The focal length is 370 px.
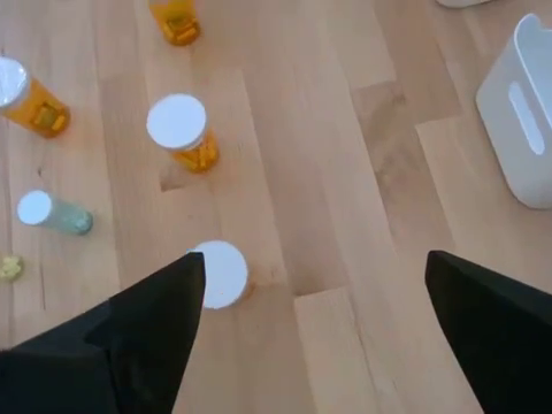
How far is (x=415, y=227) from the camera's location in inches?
12.39

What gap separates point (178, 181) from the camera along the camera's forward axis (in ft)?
1.107

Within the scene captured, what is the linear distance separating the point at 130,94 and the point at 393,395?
0.353 meters

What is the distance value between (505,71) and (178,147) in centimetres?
25.6

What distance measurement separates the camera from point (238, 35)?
1.228 ft

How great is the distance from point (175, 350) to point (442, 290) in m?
0.069

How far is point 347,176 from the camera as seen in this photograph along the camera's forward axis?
330 mm

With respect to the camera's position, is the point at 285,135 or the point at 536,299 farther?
the point at 285,135

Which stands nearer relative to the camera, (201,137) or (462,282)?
(462,282)

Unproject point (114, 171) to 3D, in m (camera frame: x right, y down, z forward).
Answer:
(-0.149, -0.032, 0.343)

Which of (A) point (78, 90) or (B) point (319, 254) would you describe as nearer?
(B) point (319, 254)

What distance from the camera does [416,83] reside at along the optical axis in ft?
1.147

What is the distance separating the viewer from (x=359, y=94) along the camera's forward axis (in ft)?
1.148

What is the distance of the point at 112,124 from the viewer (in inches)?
13.99

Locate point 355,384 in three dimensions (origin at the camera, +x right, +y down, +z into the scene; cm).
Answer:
(6.2, 13.8, 28.6)

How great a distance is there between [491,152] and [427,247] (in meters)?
0.107

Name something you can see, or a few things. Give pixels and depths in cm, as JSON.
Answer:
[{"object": "bottle", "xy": [217, 274], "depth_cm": 24.9}]

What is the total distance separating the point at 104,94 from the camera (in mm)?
364
